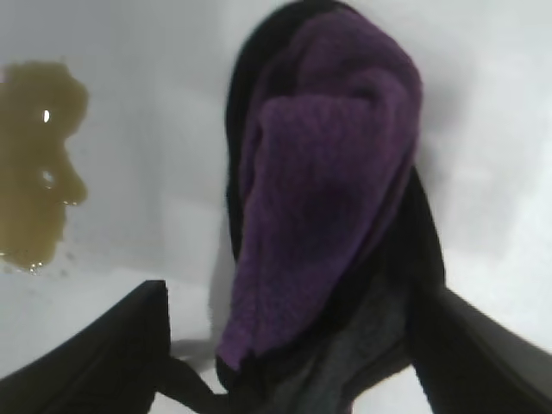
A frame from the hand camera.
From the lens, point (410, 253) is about 12.8 centimetres away.
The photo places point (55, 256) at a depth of 16.0 centimetres.
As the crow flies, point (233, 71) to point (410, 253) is 7.3 centimetres.
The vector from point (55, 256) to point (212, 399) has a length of 7.5 centimetres.
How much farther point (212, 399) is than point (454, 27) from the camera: 3.1 centimetres.
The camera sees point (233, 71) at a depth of 12.5 centimetres.
